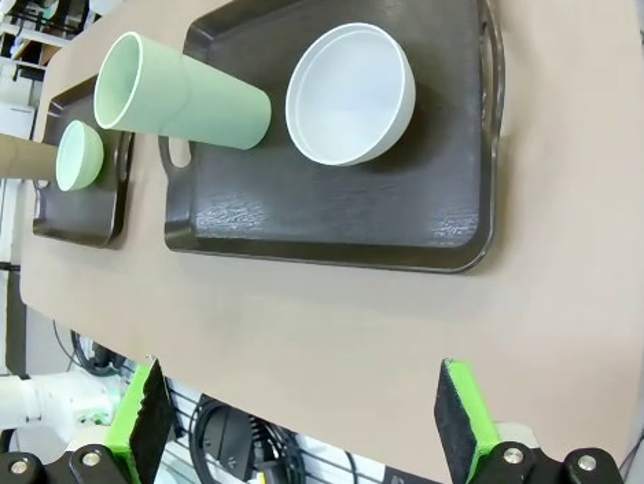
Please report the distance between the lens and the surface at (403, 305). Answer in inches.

15.4 in

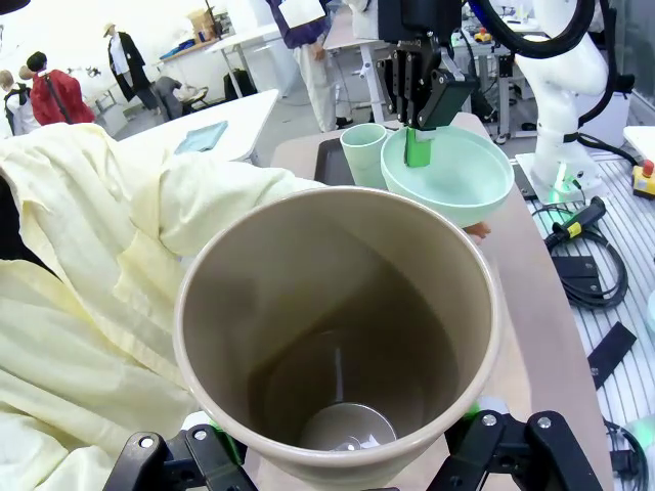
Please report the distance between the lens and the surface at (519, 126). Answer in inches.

96.9 in

